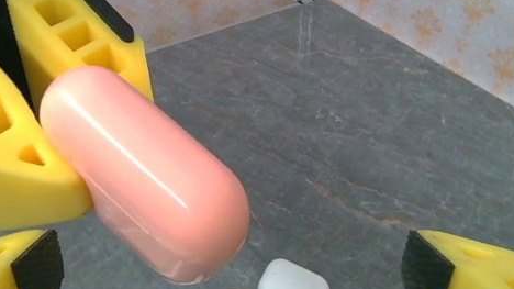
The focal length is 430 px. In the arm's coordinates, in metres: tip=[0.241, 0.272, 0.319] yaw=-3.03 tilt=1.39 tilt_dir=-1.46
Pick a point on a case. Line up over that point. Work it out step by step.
Case: at (149, 170)
Where the gripper would land: (232, 251)
Error right in the picture ≈ -0.017 m
Error up in the picture ≈ 0.011 m
Picture right, in the arm's axes = (cos(yaw), sin(yaw)) = (cos(-3.03), sin(-3.03)) = (-0.994, -0.111)
Picture up, in the arm's axes = (-sin(yaw), cos(yaw)) = (0.111, -0.994)
Move = error right × picture right + error up × picture up = -0.017 × (-0.994, -0.111) + 0.011 × (0.111, -0.994) = (0.018, -0.009) m
New position = tip + move = (0.241, 0.272) + (0.018, -0.009) = (0.259, 0.263) m
Length of the move = √(0.018² + (-0.009)²) = 0.02012 m
Lined up before moving (within 0.02 m)? 0.02012 ≥ 0.02, so no
